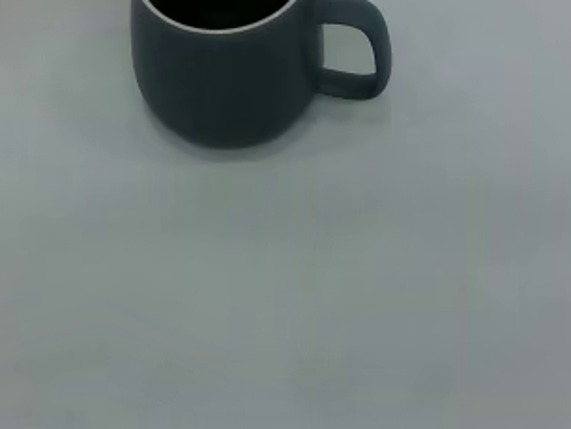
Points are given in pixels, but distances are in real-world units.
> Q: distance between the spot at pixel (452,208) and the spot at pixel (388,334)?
Roughly 3.0 inches.
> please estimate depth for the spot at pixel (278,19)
Roughly 19.9 inches.
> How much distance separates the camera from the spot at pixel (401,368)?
Roughly 20.2 inches.
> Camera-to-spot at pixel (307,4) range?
Roughly 20.7 inches.
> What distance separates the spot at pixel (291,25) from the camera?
Roughly 20.4 inches.
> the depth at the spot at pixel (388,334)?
Roughly 20.5 inches.
